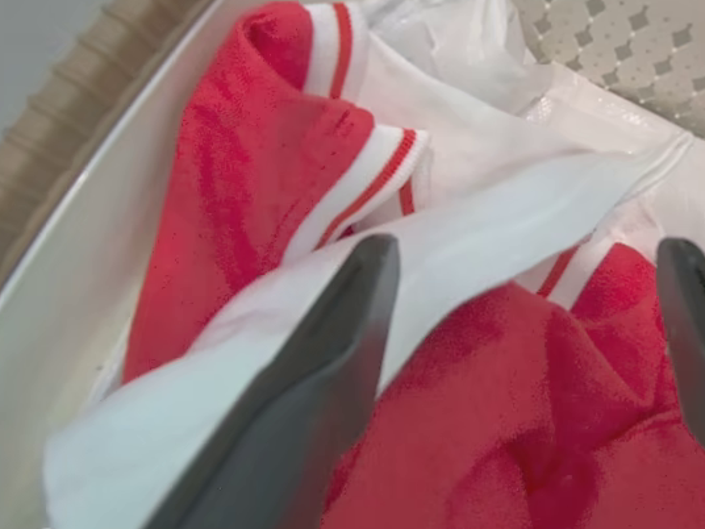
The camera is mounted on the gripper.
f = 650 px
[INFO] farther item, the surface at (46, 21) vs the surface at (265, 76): The surface at (46, 21)
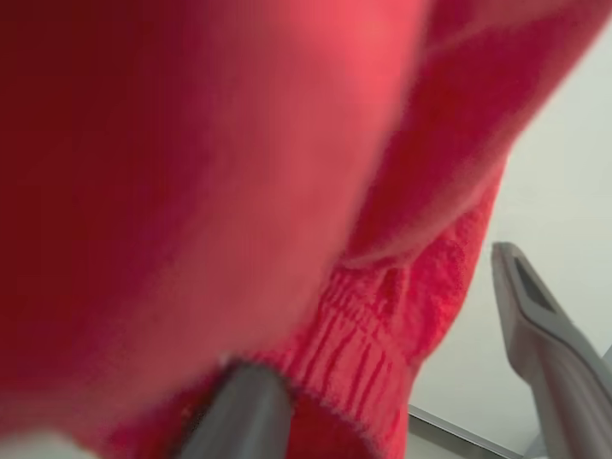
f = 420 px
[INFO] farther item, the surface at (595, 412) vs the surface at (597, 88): The surface at (597, 88)
